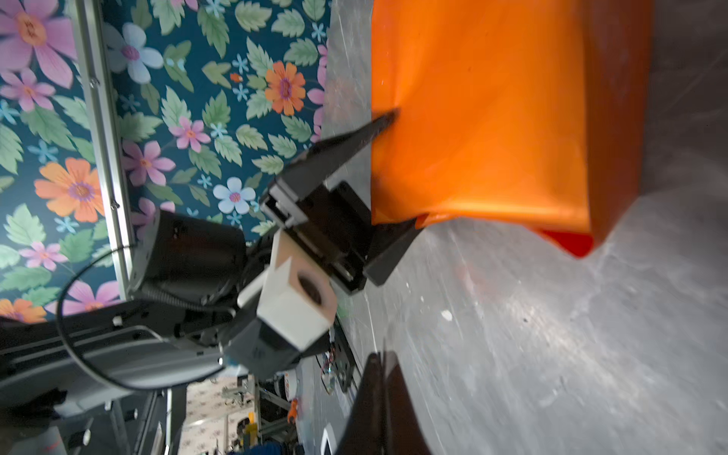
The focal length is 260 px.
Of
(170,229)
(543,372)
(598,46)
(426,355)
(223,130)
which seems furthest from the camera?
(223,130)

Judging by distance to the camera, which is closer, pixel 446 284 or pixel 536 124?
pixel 536 124

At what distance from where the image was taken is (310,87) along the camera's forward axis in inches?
24.13

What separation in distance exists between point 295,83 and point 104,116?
13.79 inches

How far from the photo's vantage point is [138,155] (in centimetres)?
51.7

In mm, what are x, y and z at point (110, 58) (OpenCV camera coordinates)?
(-483, -270, 452)

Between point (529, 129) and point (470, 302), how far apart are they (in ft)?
0.498

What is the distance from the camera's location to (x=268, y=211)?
0.180m

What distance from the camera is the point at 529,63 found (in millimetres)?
86

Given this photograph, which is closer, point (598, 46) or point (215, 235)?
point (598, 46)

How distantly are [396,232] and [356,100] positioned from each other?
284mm

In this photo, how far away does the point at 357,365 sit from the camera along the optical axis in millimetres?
408

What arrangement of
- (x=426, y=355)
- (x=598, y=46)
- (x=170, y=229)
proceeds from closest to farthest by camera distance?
(x=598, y=46)
(x=170, y=229)
(x=426, y=355)

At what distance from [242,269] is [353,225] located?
0.345ft

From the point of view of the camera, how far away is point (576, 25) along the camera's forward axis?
0.252 ft

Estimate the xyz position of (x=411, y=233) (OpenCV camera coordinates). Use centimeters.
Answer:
(2.2, 0.9, 18.0)

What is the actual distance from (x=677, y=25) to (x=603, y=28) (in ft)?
0.210

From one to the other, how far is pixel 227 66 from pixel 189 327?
1.653 ft

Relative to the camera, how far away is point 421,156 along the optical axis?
13.6 cm

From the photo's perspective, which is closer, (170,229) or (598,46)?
(598,46)

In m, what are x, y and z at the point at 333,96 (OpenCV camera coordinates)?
(-0.092, -0.229, 0.500)

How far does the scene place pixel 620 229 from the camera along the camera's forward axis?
0.124 meters

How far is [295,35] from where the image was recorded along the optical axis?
0.562 meters
